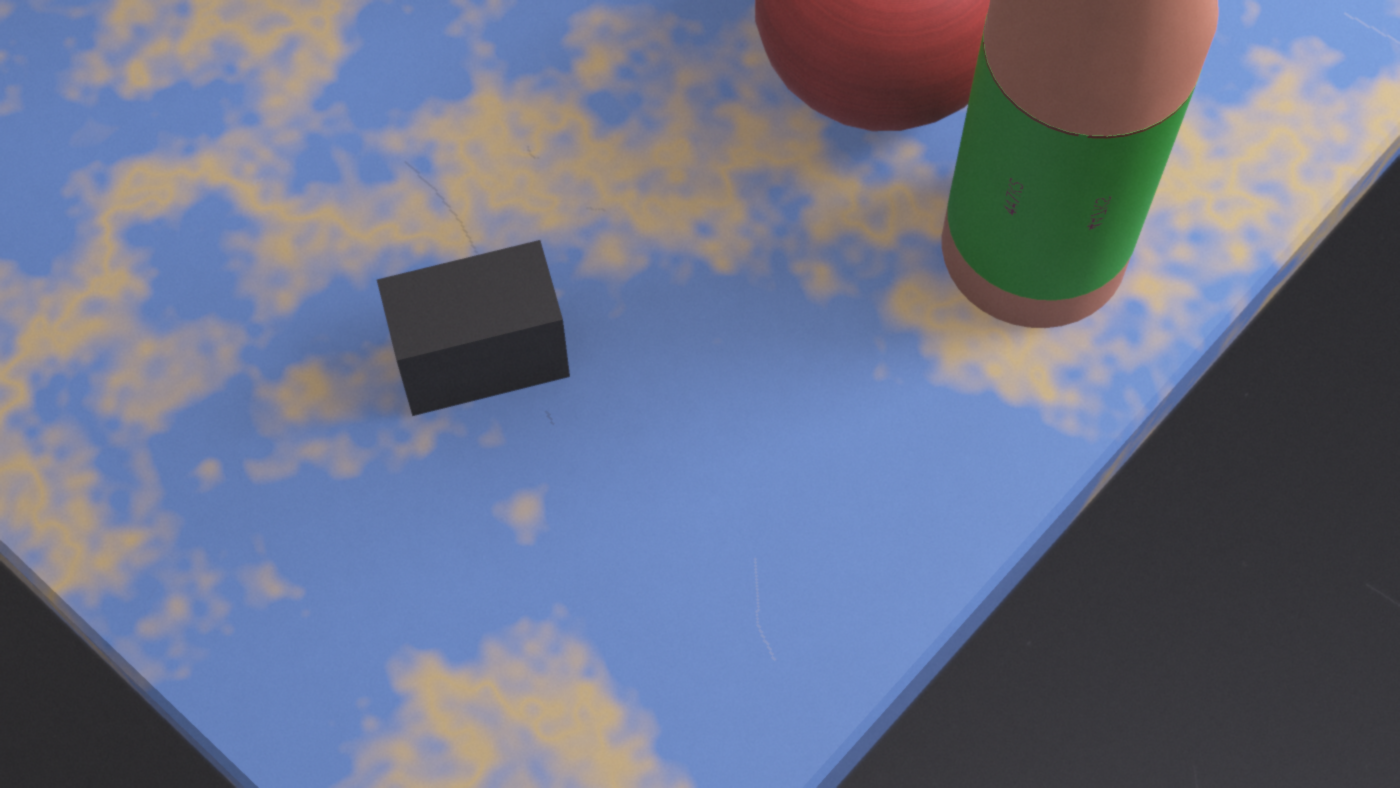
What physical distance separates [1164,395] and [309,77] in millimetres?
235

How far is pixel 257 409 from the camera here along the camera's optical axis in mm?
526

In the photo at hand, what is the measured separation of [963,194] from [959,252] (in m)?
0.023

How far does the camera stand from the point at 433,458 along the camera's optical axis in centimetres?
52.1

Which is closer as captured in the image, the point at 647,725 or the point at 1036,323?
the point at 647,725

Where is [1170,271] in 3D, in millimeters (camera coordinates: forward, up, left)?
(543, 31, -118)

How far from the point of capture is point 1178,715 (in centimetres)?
146.0

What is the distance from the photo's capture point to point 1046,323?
53.4cm

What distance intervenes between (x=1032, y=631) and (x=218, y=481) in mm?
1036

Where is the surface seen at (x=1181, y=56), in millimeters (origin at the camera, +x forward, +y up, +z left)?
(440, 69, -98)

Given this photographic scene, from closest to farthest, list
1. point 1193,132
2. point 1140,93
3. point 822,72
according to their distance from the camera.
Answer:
point 1140,93 → point 822,72 → point 1193,132

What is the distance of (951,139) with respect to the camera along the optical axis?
559 mm

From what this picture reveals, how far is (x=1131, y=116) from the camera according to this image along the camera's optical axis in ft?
1.474

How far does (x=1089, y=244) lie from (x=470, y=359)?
146 millimetres

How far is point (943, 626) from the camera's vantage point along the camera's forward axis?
50.3 centimetres

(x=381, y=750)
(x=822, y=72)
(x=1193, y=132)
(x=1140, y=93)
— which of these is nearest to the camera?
(x=1140, y=93)

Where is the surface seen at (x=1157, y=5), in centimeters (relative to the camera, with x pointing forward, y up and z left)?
(42.7, 7.7, -9.0)

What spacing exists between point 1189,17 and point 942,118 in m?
0.112

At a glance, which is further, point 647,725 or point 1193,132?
point 1193,132

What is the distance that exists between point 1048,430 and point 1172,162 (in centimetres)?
8.4

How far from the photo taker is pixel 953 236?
52.8 cm

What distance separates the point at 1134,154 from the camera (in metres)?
0.465
